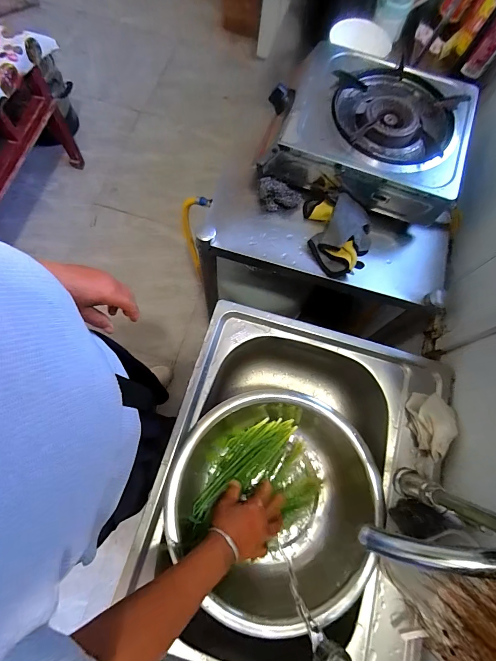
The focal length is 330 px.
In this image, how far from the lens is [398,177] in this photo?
0.59 metres

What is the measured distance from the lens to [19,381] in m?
0.21

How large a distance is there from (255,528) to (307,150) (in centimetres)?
63.8

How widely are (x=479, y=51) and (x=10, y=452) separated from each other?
1059mm

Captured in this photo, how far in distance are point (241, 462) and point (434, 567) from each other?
0.40 m

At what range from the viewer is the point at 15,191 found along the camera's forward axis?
1.61m

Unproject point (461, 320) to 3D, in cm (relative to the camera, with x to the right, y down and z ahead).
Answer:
(38.4, -1.8, 60.1)

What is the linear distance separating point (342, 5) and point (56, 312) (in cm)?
100.4

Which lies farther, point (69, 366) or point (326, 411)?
point (326, 411)

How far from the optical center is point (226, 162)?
1472 millimetres

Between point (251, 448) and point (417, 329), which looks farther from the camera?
point (417, 329)

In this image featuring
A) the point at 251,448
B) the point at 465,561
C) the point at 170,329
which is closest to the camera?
the point at 465,561

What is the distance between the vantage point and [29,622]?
20.4 cm

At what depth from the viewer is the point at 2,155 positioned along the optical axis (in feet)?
3.70

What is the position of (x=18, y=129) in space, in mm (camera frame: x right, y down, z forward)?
(-791, -693, 1148)

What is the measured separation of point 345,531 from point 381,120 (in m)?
0.75

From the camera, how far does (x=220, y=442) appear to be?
0.61 meters

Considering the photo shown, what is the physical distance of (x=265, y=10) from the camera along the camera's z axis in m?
1.69

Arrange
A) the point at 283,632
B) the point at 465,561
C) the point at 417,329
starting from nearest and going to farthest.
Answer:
the point at 465,561, the point at 283,632, the point at 417,329

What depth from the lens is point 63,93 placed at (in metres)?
1.45

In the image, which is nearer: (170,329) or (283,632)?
(283,632)

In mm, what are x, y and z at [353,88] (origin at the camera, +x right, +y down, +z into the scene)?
(202, -463, 639)

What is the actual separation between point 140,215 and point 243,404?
126.0 centimetres
